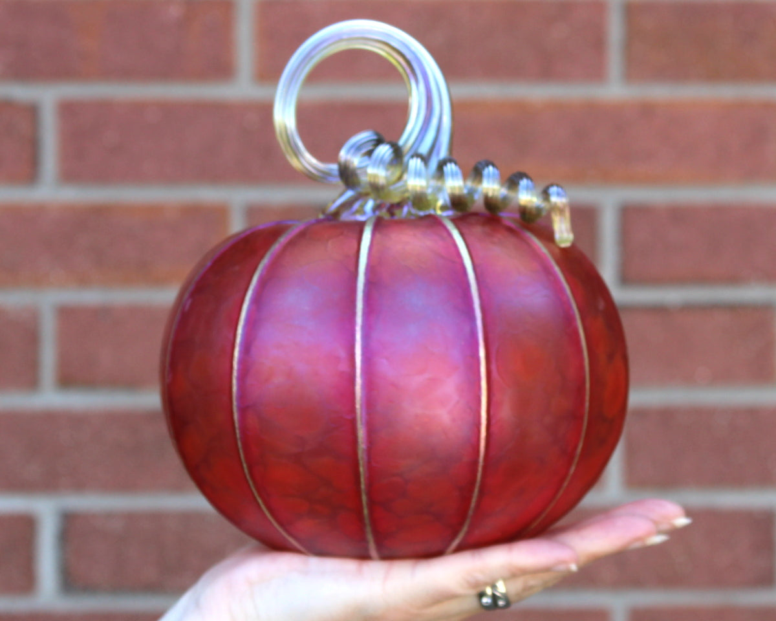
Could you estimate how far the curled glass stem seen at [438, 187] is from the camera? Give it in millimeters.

around 500 millimeters

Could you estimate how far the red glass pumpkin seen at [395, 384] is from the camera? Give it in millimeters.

around 457 millimeters

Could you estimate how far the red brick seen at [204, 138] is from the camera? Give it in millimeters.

around 684 millimeters

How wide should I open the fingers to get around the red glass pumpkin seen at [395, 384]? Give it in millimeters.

around 158 millimeters

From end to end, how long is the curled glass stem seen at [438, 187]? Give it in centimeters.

around 8.5 centimeters

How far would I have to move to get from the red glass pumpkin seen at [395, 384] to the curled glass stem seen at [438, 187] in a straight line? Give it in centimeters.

around 8.4 centimeters

